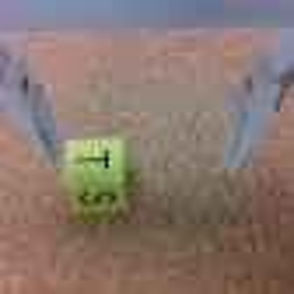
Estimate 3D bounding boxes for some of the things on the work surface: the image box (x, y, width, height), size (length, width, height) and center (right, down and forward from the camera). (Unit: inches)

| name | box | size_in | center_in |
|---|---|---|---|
| yellow letter cube | [63, 136, 63, 78] | [2.5, 1.4, 1.3] | [-1.3, 0.3, 9.5] |

